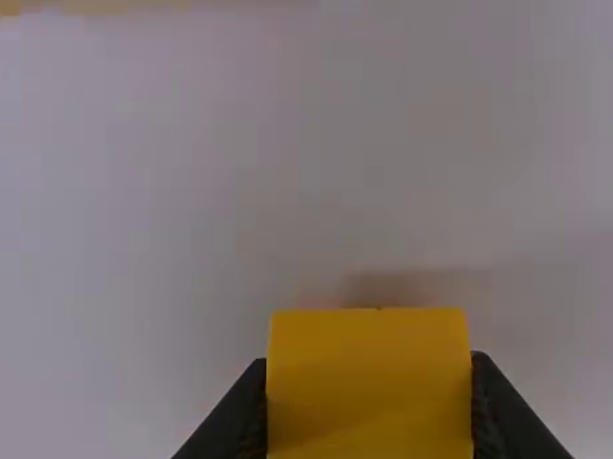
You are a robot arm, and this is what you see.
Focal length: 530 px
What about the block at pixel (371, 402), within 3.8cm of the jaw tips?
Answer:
Yes.
